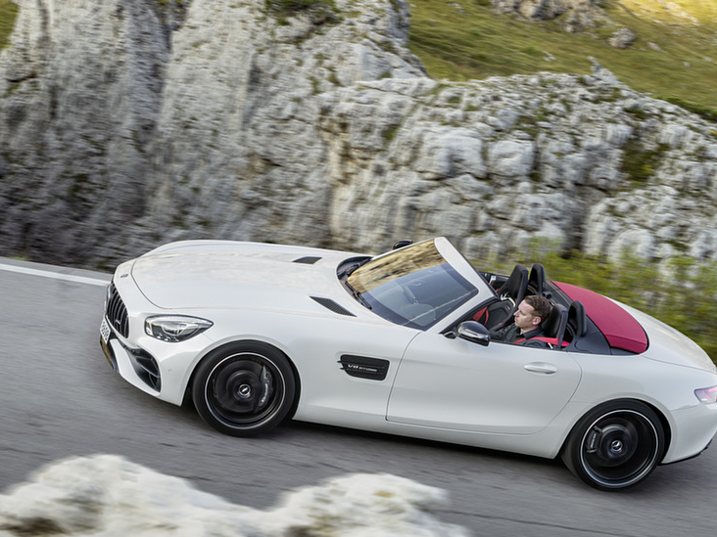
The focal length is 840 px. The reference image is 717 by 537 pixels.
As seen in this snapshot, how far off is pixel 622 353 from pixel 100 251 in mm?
10826

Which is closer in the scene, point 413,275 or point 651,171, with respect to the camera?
point 413,275

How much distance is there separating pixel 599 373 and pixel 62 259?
10.9 metres

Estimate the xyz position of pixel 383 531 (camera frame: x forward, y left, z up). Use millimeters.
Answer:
(3600, -108, -1124)

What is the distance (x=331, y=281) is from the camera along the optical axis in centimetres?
600

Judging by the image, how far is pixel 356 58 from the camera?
49.8 ft

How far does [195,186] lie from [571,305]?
34.8 ft

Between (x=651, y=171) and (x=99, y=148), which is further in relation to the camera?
(x=99, y=148)

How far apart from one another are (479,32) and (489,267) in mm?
32236

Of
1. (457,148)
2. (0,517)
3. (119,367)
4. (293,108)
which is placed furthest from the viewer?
(293,108)

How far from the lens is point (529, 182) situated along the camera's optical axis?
12174mm

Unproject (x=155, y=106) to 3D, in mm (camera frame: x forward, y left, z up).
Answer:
(16343, 3881, 3119)

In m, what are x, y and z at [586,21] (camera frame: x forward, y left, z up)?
(47.95, -13.24, 14.43)

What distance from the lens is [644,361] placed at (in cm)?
546

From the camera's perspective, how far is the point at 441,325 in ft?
17.6

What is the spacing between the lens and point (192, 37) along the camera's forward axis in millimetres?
16721

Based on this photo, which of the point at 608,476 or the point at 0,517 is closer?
the point at 0,517

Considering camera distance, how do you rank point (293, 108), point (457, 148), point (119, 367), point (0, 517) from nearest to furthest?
point (0, 517), point (119, 367), point (457, 148), point (293, 108)

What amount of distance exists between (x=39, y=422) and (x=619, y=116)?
35.1ft

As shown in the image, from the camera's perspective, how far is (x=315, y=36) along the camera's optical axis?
16076 millimetres

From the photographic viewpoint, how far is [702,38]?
50.3 m

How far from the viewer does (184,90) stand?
16.2 metres

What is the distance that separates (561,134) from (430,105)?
211cm
